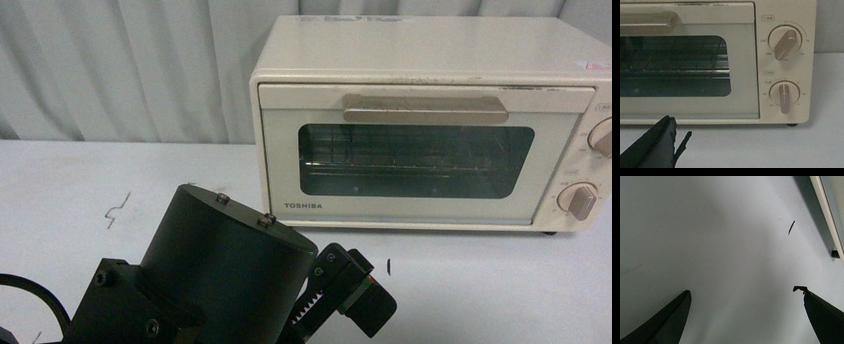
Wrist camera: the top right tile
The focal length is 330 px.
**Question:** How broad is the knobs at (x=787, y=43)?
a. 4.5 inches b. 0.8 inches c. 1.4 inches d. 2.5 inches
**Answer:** c

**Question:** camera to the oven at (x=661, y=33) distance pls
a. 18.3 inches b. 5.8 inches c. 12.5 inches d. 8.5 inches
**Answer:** c

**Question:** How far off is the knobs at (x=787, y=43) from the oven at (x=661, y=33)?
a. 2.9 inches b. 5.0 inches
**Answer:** b

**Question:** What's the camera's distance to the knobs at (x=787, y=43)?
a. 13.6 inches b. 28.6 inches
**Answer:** a

